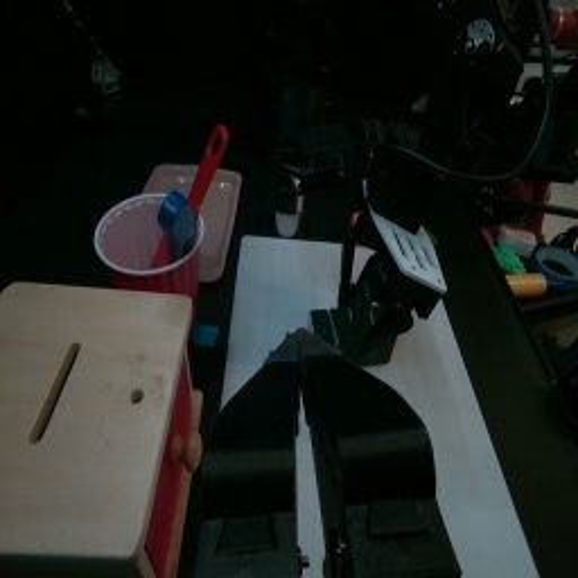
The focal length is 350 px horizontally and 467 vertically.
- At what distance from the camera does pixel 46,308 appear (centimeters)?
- about 25.2 centimeters
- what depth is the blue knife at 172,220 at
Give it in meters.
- about 0.237 meters
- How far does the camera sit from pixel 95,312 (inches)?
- about 9.9 inches
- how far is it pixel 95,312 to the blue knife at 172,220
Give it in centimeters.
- about 8.0 centimeters
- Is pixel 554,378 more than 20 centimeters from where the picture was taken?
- yes
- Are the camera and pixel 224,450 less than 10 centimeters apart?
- yes
